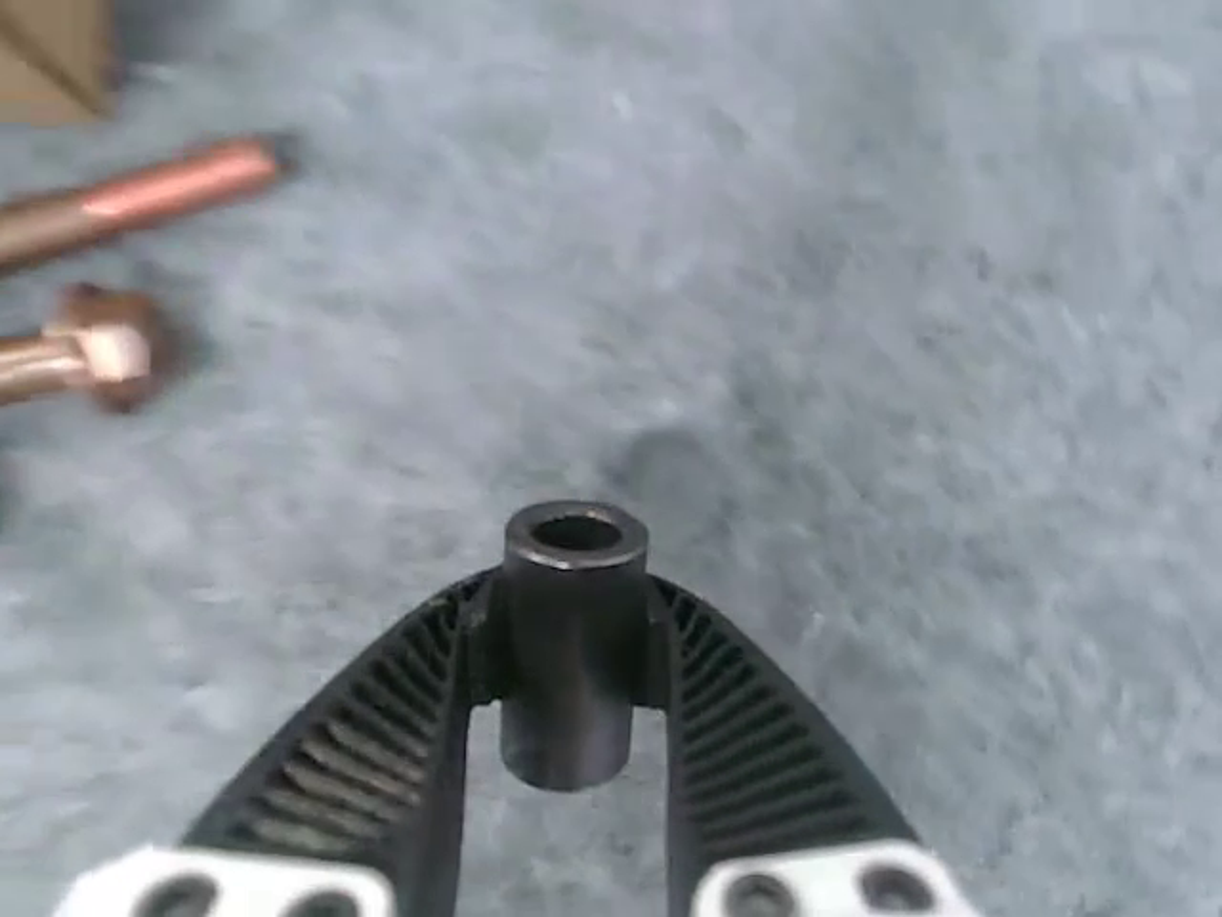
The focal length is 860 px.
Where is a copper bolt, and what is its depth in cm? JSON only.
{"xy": [104, 348], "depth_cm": 13.3}
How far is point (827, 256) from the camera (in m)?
0.16
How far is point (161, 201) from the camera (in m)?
0.14
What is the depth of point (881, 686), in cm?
15.8
